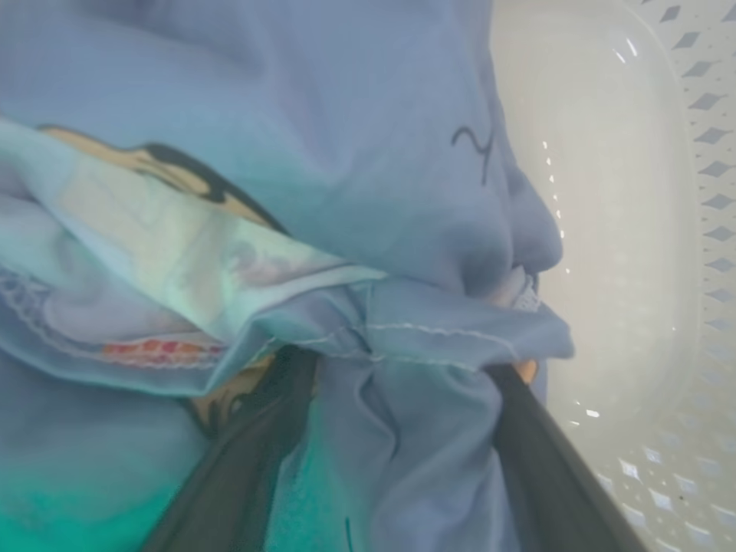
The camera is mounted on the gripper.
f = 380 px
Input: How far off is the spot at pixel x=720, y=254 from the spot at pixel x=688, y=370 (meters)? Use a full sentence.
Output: As the crow flies, the spot at pixel x=688, y=370 to the spot at pixel x=720, y=254 is 0.057 meters.
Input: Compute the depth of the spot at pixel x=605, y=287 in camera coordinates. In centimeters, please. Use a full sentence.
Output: In this image, the depth of the spot at pixel x=605, y=287 is roughly 16.8 centimeters.
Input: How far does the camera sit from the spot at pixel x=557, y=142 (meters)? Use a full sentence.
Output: The spot at pixel x=557, y=142 appears at a camera distance of 0.161 meters.
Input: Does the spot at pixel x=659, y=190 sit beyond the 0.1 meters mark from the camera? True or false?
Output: True
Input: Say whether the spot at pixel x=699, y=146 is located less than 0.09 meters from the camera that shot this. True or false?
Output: False
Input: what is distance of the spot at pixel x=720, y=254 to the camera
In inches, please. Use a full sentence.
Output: From the viewpoint of this photo, the spot at pixel x=720, y=254 is 5.9 inches away.
